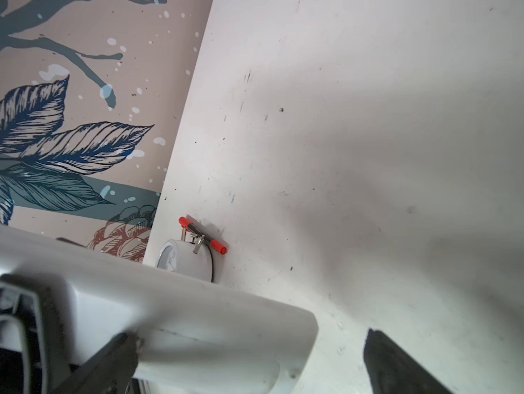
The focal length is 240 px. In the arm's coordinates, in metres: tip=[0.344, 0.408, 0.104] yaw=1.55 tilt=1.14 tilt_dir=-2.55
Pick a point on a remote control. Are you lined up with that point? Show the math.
Remote control: pixel (225, 339)
Where the gripper would land, going straight down: (248, 342)
Offset right in the image ≈ 0.000 m
Offset up in the image ≈ 0.002 m
Image right, in the arm's axes = (cos(yaw), sin(yaw)) = (cos(1.55), sin(1.55)) = (0.021, 1.000)
Image up, in the arm's axes = (-sin(yaw), cos(yaw)) = (-1.000, 0.021)
Move = offset right · image right + offset up · image up = 0.000 · (0.021, 1.000) + 0.002 · (-1.000, 0.021) = (-0.002, 0.000) m
New position = tip + move = (0.344, 0.408) + (-0.002, 0.000) = (0.342, 0.408) m
Length of the move = √((-0.002)² + 0.000²) = 0.002 m
Lined up (within 0.02 m)? 0.002 < 0.02, so yes
